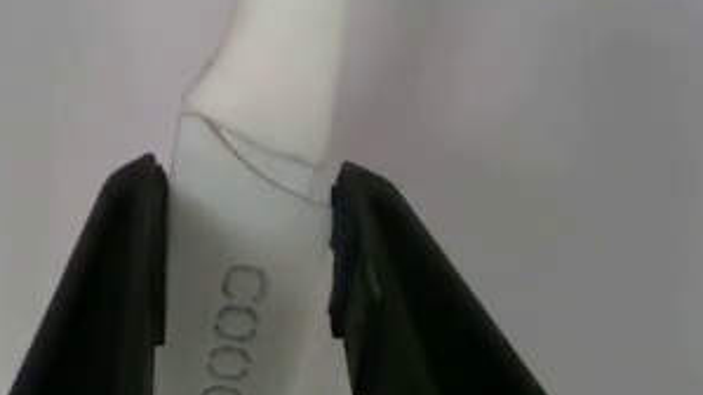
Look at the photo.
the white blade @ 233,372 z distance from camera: 12.1 cm
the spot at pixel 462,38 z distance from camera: 18.5 cm
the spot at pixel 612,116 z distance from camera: 19.3 cm
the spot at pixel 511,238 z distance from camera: 19.3 cm
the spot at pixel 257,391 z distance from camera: 12.2 cm
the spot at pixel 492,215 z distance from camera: 19.1 cm
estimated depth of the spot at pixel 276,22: 10.3 cm
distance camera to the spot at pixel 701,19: 19.4 cm
